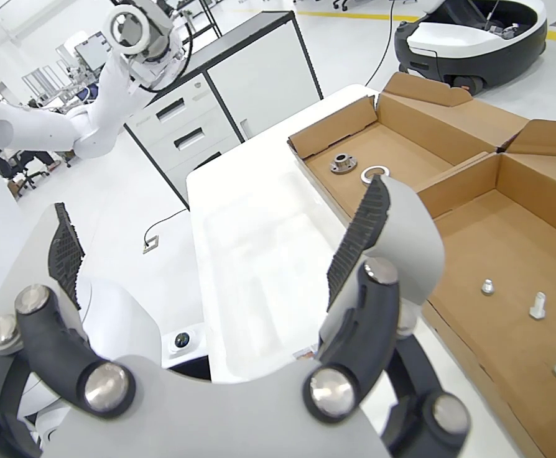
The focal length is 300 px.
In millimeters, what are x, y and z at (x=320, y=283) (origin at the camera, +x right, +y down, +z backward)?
(59, 84, -493)

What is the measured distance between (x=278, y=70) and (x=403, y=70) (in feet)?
4.16

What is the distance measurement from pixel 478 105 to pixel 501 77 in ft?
4.02

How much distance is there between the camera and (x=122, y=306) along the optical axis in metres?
0.50

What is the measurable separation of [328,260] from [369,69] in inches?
96.18

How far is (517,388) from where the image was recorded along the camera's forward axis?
338mm

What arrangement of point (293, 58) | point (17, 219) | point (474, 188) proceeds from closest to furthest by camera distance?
1. point (17, 219)
2. point (474, 188)
3. point (293, 58)

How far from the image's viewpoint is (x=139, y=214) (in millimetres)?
2509

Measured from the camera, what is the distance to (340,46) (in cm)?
300.6

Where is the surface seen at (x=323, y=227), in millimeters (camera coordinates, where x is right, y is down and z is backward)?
(74, -3, -567)

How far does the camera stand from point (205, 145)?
1.14 m

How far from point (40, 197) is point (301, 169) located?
5.01 metres

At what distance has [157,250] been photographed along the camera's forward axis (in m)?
2.04

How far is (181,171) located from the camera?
1.18m

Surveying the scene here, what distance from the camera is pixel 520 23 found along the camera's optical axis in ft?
5.08

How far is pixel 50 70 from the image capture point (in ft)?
15.52

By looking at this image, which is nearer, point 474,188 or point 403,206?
point 403,206

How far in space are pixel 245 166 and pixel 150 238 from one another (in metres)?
1.65

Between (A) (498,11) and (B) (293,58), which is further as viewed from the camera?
(A) (498,11)

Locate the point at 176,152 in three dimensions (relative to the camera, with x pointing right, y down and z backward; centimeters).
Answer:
(-41.1, -29.7, -111.7)

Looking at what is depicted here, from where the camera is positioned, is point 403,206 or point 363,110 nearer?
point 403,206

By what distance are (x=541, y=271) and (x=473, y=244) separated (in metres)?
0.08

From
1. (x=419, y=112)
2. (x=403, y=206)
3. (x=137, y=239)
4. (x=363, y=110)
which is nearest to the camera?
(x=403, y=206)
